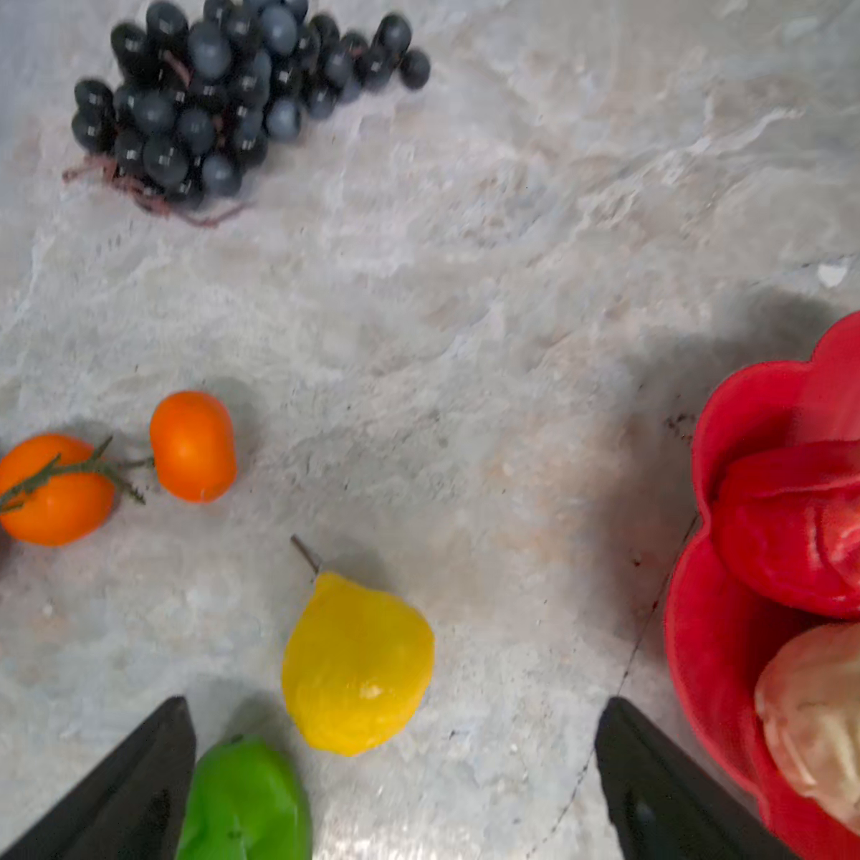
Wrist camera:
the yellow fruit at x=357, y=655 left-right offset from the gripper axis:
Left: 1.1 cm
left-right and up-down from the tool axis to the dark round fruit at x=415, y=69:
Right: 1.7 cm / up: 14.2 cm
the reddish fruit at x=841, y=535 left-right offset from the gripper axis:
Right: 15.9 cm
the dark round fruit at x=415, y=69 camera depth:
27.5 cm
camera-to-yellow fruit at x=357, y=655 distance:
16.4 cm
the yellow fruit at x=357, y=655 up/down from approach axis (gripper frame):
Down: 4.6 cm
